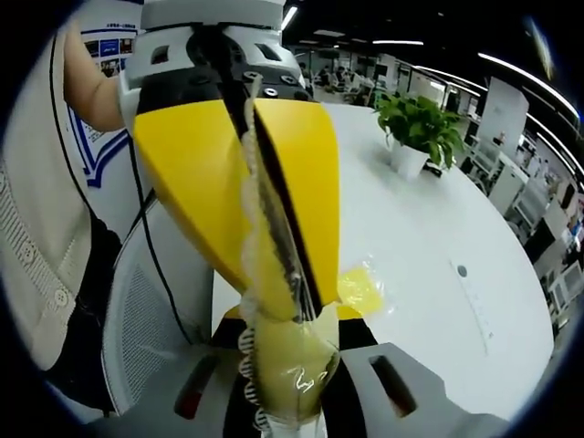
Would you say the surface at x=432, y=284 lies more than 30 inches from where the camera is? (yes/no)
no
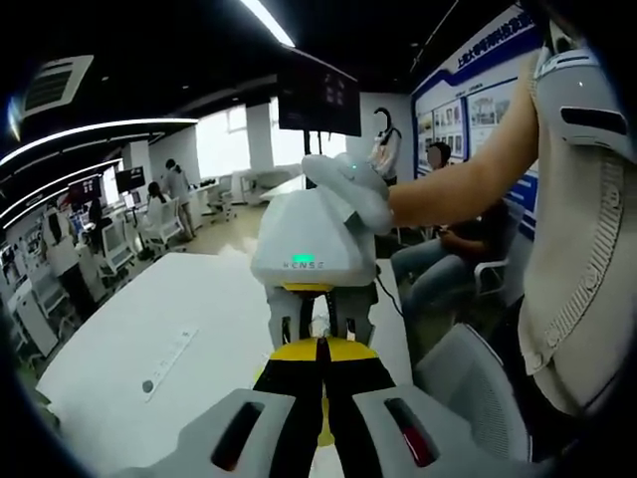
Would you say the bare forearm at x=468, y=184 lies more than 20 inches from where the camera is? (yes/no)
no
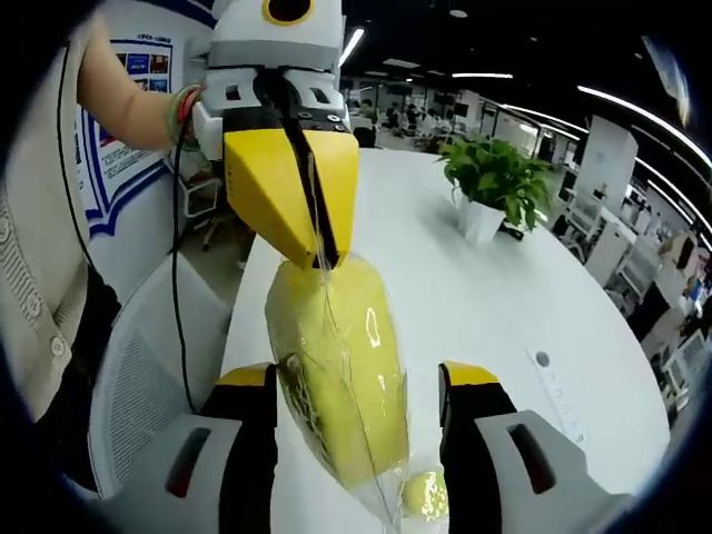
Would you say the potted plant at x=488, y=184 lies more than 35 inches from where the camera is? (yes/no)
no
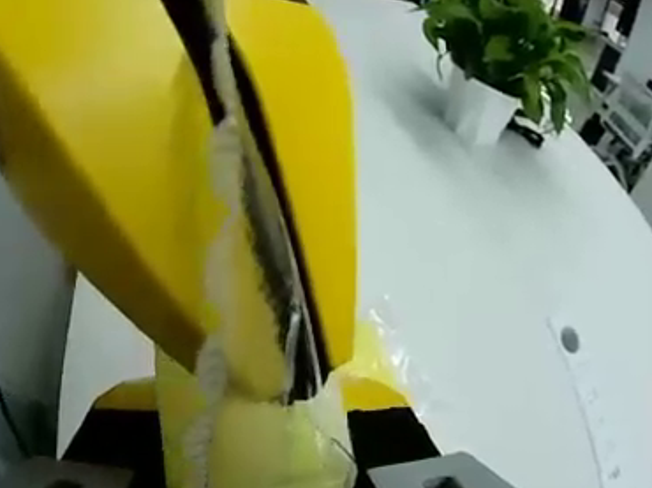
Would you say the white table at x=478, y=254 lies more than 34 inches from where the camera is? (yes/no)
no
